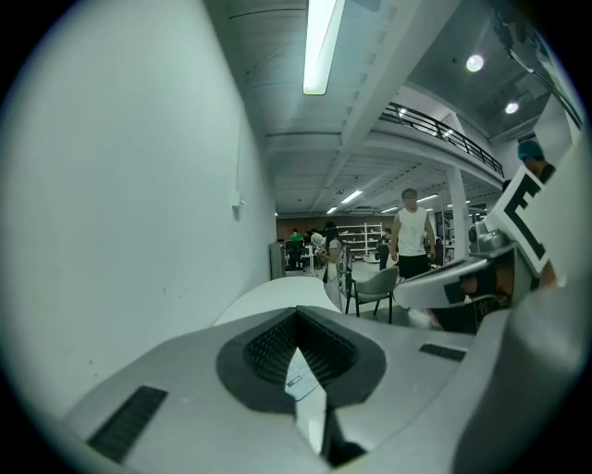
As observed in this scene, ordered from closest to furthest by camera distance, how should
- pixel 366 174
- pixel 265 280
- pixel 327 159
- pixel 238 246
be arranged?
pixel 238 246
pixel 265 280
pixel 327 159
pixel 366 174

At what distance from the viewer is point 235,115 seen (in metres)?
0.70

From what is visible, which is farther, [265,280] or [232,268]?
[265,280]

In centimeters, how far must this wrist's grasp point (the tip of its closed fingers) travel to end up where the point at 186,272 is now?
45.1

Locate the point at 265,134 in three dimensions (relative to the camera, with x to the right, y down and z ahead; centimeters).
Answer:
(-39.4, -145.6, 167.6)

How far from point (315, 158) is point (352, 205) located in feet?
9.56

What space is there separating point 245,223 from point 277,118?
4.710ft

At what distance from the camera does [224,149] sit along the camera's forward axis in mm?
626

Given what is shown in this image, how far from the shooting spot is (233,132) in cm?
71.5

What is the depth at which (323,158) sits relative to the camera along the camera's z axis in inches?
96.05

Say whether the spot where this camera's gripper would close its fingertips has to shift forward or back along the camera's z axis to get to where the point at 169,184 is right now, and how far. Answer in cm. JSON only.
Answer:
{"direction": "forward", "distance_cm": 20.2}

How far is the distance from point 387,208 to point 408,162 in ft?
8.96

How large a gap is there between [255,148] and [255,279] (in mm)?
1260

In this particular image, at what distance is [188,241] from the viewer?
0.40 m

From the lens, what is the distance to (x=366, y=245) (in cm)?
478.1

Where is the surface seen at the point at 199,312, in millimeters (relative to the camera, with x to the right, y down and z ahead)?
(-340, 266, 411)

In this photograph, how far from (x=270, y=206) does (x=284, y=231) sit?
9.424 ft

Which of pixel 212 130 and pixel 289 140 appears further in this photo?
pixel 289 140

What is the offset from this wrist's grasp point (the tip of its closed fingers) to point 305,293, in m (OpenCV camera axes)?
(0.063, 0.289, 0.717)

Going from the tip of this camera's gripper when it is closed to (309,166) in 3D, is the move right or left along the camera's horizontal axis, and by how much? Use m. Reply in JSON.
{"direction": "right", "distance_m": 0.310}

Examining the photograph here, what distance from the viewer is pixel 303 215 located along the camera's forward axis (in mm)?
4967

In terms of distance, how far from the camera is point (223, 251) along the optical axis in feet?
2.13

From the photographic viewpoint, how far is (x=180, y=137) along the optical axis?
31.9cm

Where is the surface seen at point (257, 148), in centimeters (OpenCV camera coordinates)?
(-39.0, -96.2, 131.8)

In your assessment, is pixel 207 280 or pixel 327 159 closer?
pixel 207 280

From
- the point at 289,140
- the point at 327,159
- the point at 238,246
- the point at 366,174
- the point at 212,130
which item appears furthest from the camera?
the point at 366,174

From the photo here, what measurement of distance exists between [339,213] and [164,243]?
17.256 ft
